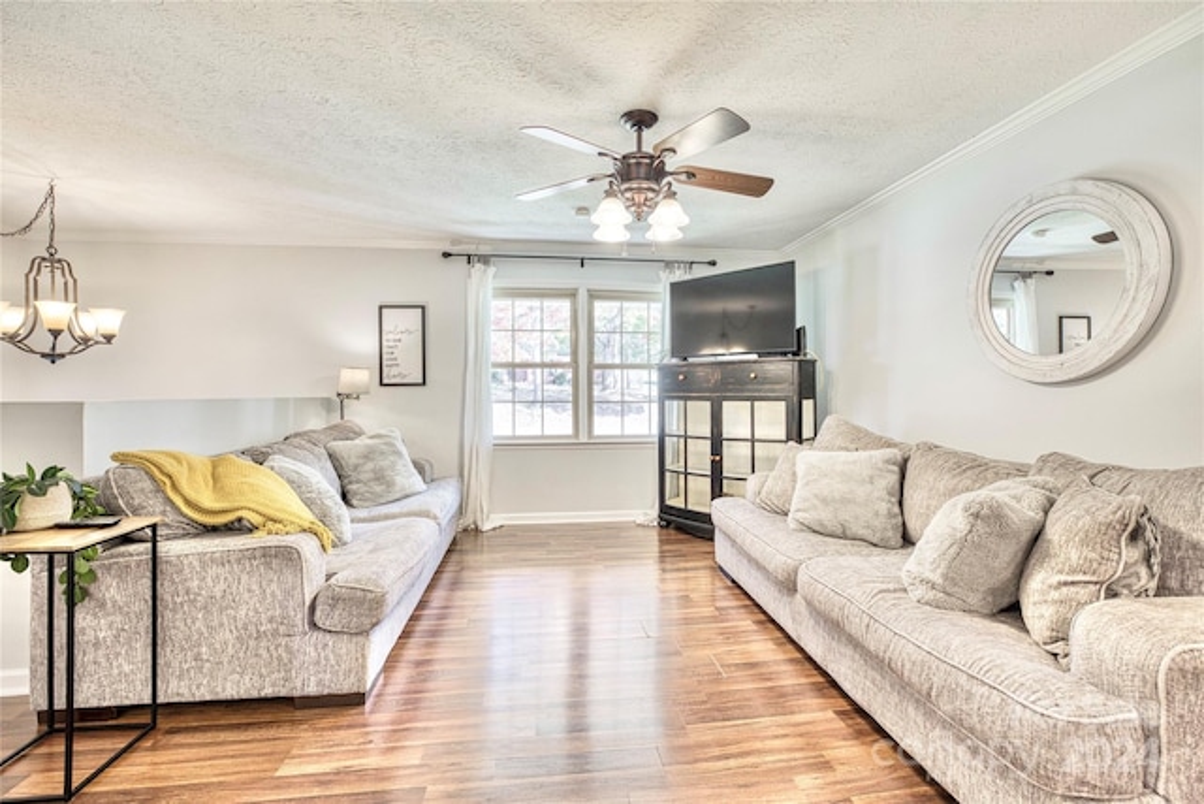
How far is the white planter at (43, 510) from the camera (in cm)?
164.4
